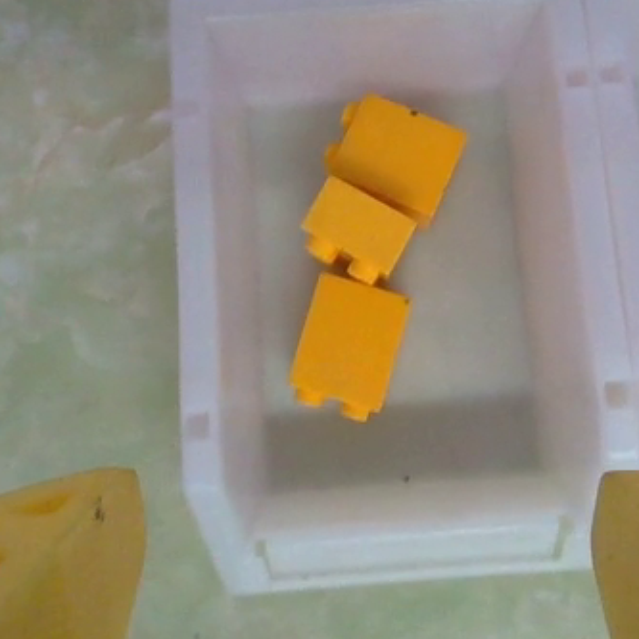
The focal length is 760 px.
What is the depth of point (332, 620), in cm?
26.4
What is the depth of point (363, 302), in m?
0.249
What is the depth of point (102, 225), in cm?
28.9
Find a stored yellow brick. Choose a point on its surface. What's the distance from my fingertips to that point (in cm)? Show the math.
Where the fingertips would meet: at (367, 459), depth ~ 9.5 cm
Stored yellow brick: at (352, 225), depth ~ 23.8 cm
Forward = object depth - fingertip depth = 23.8 - 9.5 = 14.3 cm
Right of the fingertips ~ -0.3 cm
Down from the fingertips ~ -2.9 cm
Total distance = sqrt(forward**2 + right**2 + down**2) = sqrt(14.3**2 + (-0.3)**2 + (-2.9)**2) = 14.6 cm
